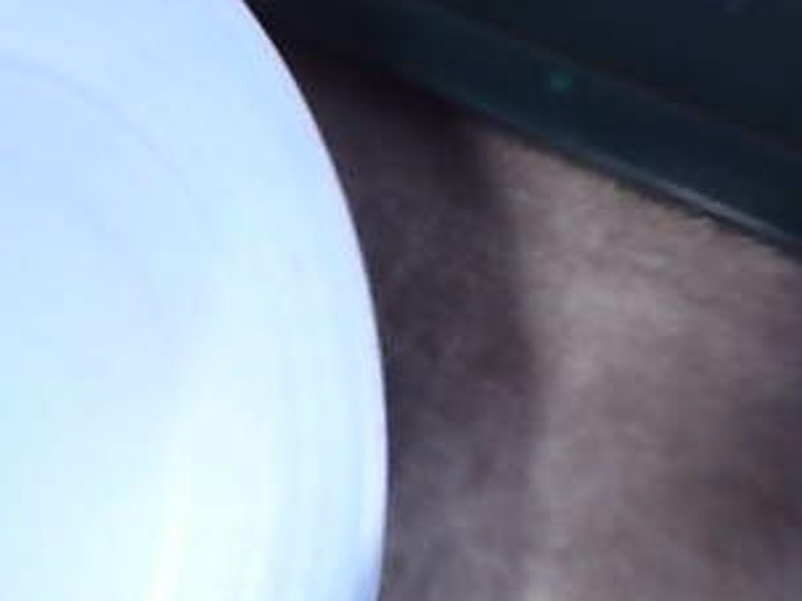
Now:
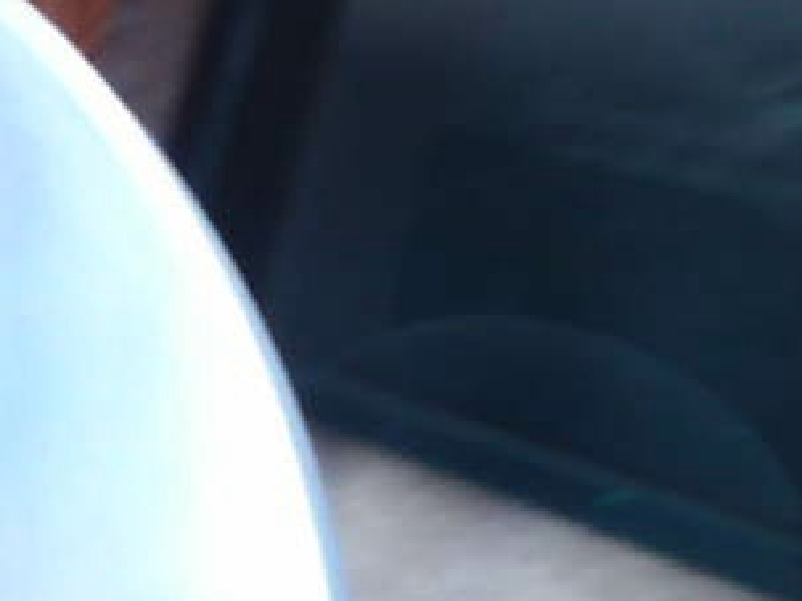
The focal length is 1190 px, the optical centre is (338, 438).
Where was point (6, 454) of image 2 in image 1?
out of view
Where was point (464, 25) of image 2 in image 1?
out of view
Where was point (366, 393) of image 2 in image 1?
out of view
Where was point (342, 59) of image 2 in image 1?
out of view
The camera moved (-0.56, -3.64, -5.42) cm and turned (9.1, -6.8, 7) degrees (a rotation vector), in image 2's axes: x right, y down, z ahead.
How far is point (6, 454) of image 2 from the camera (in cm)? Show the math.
Match in image 1: out of view, so can't triangulate
Estimated depth: about 16.8 cm
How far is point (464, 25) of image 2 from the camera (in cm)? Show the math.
Match in image 1: out of view, so can't triangulate
Estimated depth: about 24.4 cm
